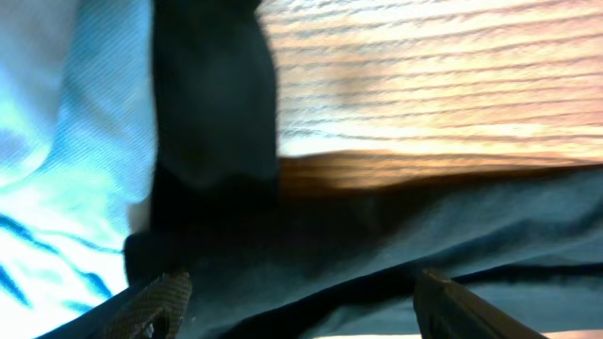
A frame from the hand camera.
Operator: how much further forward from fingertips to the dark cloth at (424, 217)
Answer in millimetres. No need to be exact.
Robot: 45 mm.
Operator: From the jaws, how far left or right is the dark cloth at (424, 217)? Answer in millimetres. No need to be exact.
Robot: 56 mm to the right.
